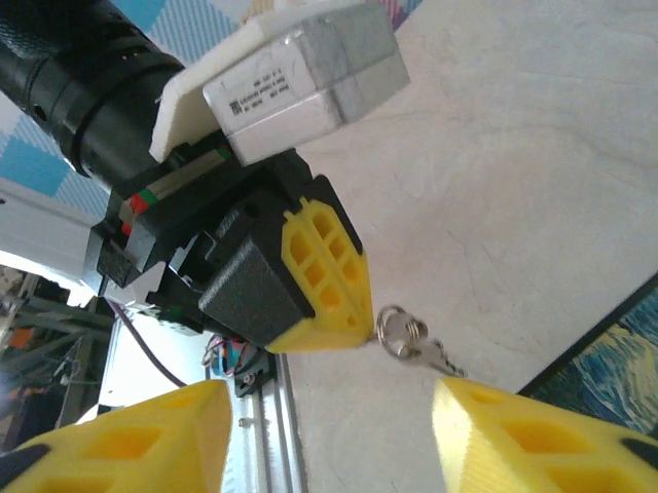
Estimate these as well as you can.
the surface at <76, 269> camera range: 384 millimetres
greater camera distance (the surface at <233, 141>, the surface at <194, 16>): the surface at <194, 16>
estimated depth of the surface at <414, 234>: 389 millimetres
the surface at <351, 285> depth (from camera): 167 millimetres
sensor-to-surface at <217, 315> distance: 163 millimetres
the surface at <270, 124> z-depth: 106 millimetres
measured distance the surface at <194, 16> to the surface at <217, 315>: 541 millimetres
